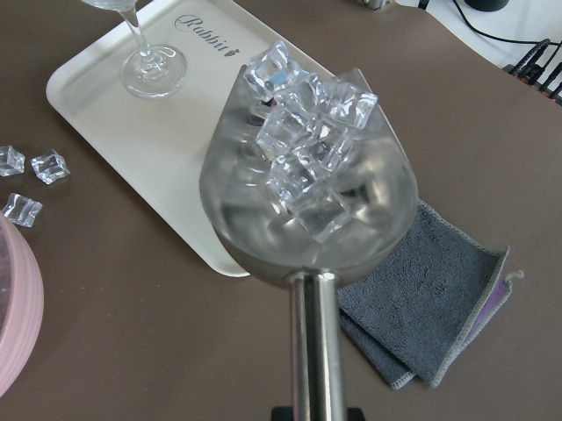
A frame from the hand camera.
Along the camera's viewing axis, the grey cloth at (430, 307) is 0.328 metres out.
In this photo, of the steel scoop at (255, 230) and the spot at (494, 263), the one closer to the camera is the steel scoop at (255, 230).
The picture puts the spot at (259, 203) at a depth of 0.141 metres.
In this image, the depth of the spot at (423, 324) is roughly 0.323 metres.
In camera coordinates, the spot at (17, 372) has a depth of 0.278 metres.
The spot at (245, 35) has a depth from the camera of 0.449 metres.
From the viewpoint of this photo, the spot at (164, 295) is 0.348 metres away.
